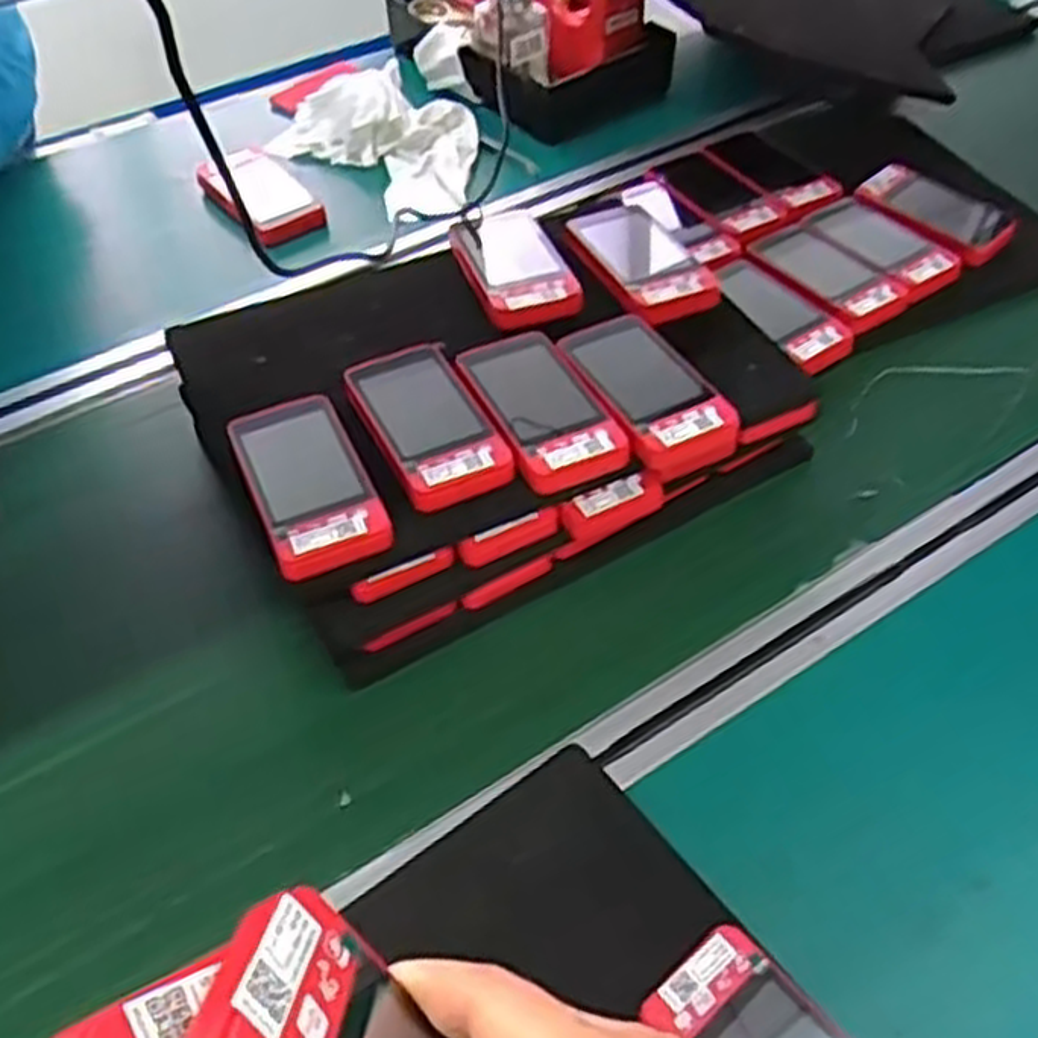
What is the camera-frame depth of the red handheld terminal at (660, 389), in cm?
65.8
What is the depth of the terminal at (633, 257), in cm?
72.9
